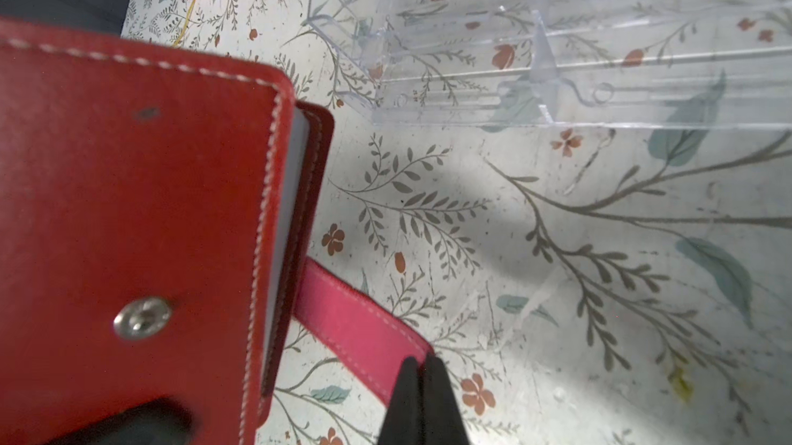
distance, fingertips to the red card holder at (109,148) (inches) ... 3
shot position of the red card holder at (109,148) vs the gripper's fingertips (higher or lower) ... higher
